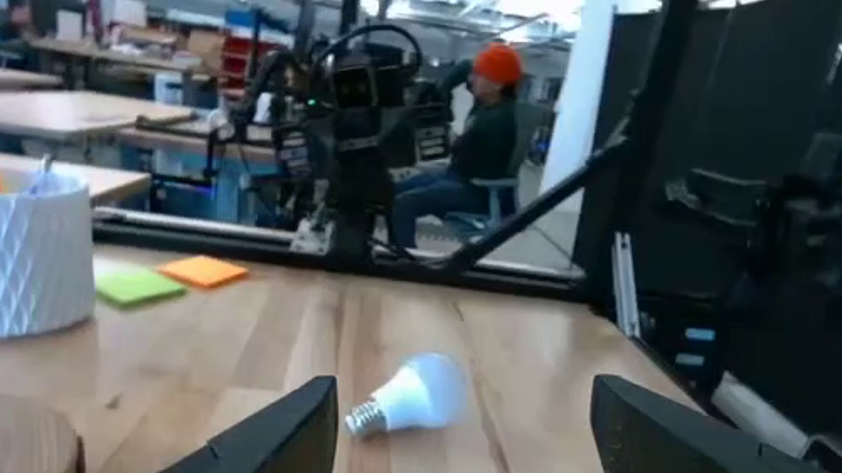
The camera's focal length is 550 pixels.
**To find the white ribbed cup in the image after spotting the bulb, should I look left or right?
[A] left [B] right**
A

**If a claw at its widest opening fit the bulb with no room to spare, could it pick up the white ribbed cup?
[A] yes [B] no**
B

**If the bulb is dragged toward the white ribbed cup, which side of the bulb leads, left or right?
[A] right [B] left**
B

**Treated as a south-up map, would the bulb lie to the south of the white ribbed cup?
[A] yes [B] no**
B

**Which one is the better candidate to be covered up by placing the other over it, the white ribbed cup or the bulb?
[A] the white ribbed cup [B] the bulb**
B

